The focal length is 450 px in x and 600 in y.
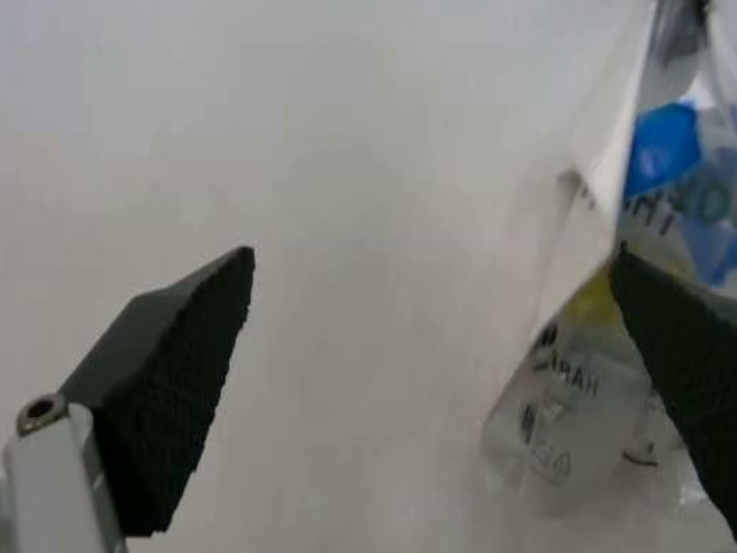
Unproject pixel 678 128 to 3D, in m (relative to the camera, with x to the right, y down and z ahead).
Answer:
(0.261, -0.093, 0.363)

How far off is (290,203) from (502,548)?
1.247ft

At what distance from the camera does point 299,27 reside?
0.39 metres

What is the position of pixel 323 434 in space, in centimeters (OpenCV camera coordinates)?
(-4.5, 12.4, 48.6)

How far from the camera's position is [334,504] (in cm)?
50.8

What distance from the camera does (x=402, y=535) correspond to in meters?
0.52

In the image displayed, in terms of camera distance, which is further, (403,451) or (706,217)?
(403,451)

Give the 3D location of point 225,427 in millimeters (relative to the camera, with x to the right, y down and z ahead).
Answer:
(-145, 116, 481)

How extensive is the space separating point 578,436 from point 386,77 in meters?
0.31

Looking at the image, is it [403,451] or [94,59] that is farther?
[403,451]

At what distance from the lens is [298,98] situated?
0.40 meters

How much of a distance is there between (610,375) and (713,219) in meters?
0.14

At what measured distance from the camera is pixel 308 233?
431 millimetres

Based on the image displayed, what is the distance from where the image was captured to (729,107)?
14.63 inches

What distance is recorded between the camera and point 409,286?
17.54 inches

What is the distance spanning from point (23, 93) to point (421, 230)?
35.6 centimetres

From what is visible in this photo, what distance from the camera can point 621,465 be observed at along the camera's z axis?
0.47 metres

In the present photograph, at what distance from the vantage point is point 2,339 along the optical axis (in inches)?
17.93

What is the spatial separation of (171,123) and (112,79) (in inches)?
2.11

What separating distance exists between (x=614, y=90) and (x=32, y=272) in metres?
0.53
